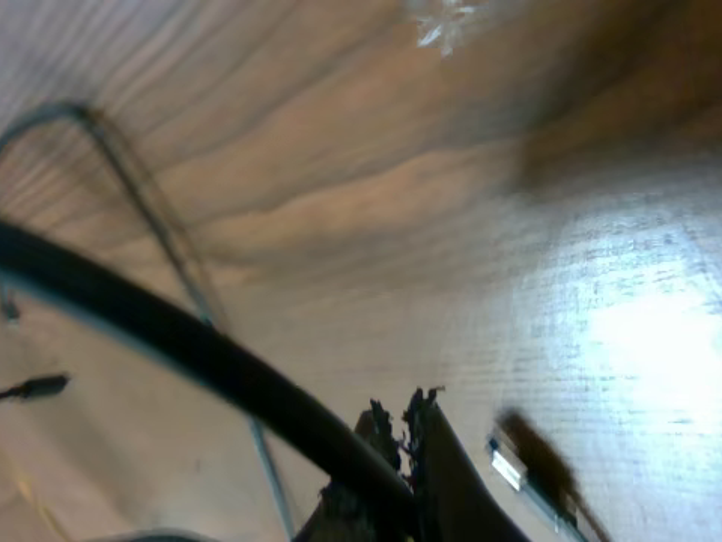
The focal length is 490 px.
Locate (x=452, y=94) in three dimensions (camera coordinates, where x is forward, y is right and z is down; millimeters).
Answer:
(116, 22, -42)

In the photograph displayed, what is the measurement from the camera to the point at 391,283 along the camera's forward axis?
0.156m

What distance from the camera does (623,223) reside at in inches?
4.19

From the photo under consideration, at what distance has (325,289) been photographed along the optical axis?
0.580 feet

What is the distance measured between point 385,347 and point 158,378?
0.194 meters

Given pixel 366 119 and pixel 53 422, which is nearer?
pixel 366 119

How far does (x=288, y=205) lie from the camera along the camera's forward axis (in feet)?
0.549

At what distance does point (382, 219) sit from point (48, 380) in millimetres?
446

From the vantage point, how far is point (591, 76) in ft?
0.317

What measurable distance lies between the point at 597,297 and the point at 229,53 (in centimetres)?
12.7

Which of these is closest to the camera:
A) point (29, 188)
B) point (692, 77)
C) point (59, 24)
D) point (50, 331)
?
point (692, 77)

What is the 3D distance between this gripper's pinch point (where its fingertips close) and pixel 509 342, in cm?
6.1

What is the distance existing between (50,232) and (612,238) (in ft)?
1.009

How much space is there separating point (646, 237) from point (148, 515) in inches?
21.32

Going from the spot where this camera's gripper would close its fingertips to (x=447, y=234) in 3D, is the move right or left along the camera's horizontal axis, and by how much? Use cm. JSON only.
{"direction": "right", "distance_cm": 1.9}

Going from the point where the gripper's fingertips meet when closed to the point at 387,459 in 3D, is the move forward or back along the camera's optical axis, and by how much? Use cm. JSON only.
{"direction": "back", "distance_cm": 2.0}

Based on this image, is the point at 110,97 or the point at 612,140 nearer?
the point at 612,140

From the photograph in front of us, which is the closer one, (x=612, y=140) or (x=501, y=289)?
(x=612, y=140)

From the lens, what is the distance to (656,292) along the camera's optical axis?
109 mm

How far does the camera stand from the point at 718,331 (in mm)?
105

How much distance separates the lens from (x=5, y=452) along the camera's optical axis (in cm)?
87.4

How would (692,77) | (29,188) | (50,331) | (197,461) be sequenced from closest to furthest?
(692,77), (29,188), (197,461), (50,331)

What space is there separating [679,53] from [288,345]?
0.167 m

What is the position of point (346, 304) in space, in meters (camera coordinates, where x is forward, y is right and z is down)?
(0.174, -0.005, 0.012)

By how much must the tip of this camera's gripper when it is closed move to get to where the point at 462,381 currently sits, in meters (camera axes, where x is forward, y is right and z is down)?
(0.064, 0.028, 0.002)

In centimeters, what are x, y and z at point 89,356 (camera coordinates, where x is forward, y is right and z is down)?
(36.4, -19.6, 6.2)

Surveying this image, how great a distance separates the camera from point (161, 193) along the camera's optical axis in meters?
0.208
